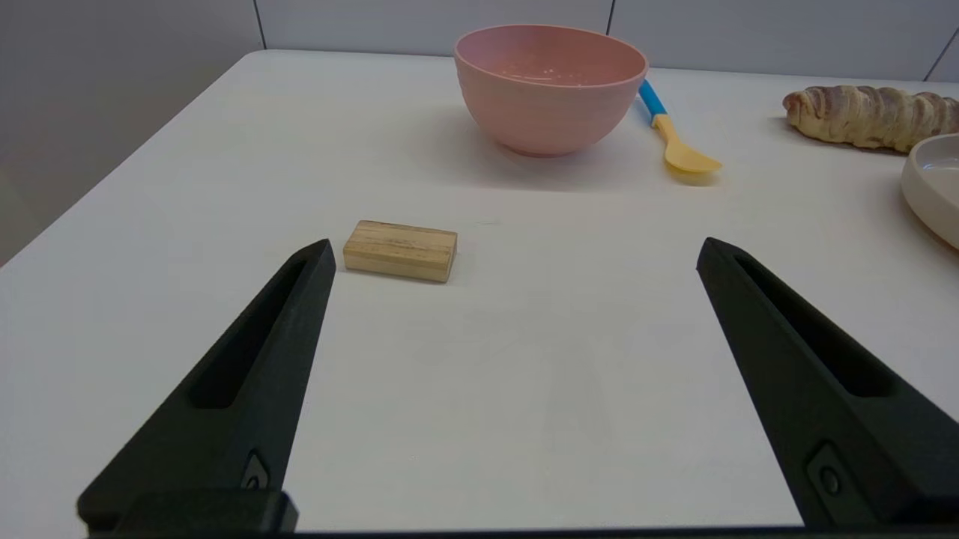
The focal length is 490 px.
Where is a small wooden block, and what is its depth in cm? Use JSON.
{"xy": [400, 250], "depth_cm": 27.3}
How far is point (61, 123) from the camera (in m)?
0.63
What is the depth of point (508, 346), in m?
0.24
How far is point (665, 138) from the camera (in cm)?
42.4
